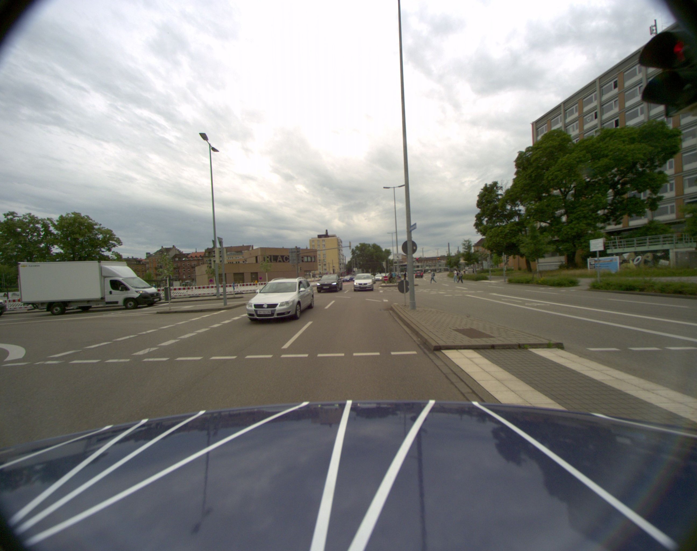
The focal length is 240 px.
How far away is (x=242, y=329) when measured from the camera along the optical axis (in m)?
8.17

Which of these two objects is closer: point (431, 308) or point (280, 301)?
point (280, 301)

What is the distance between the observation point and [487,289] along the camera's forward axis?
2213cm

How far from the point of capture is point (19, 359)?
19.9ft

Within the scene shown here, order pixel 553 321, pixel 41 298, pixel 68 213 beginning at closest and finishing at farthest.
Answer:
pixel 553 321 < pixel 41 298 < pixel 68 213

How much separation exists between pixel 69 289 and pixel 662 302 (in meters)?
32.2

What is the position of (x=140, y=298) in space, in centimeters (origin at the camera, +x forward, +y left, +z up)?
(1579, 1351, -128)

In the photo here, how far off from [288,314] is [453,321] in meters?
5.42

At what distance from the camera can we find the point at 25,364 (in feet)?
17.9

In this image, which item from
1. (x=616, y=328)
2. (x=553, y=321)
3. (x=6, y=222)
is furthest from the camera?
(x=6, y=222)

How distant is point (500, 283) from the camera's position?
2972 cm

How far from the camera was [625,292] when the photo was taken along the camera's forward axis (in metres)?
14.4

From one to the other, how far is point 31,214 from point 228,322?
8407 cm

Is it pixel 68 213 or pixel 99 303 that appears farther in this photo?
pixel 68 213

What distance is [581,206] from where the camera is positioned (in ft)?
99.0

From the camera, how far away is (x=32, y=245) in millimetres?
55603

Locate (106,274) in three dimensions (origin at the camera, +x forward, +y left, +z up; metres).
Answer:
(15.43, 15.32, 0.24)

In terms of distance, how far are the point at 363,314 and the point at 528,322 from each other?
19.8 ft

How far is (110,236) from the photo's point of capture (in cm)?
6329

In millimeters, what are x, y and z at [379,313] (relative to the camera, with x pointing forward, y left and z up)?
(10690, -1295, -1552)

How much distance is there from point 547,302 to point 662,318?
4.67 metres

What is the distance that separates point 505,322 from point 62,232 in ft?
311

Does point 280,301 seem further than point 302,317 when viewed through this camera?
No
